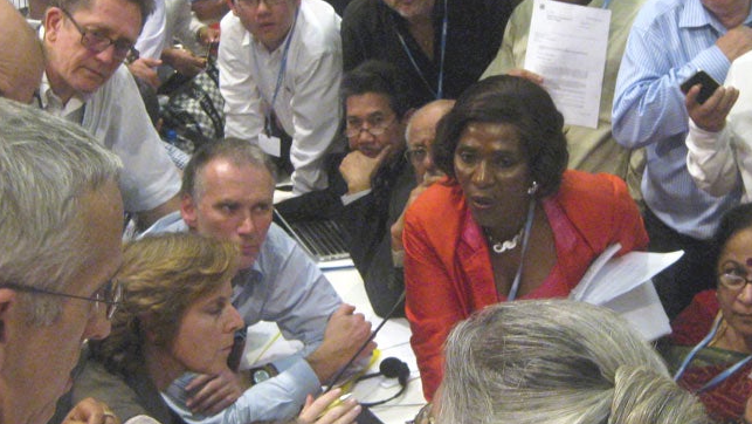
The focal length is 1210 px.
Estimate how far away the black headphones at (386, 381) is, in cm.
275.0
